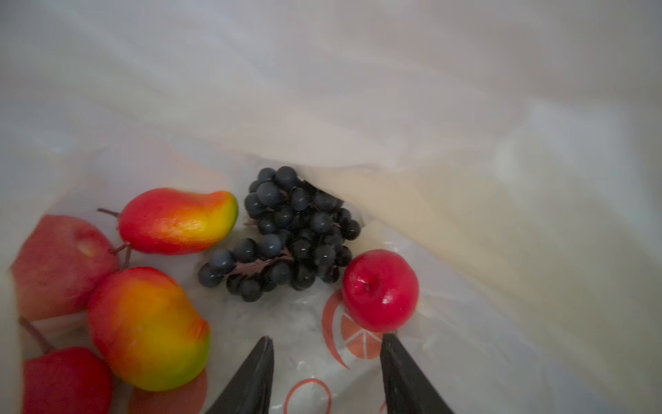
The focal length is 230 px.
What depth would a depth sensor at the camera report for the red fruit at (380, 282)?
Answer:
6.8 inches
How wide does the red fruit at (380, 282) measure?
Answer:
2.3 inches
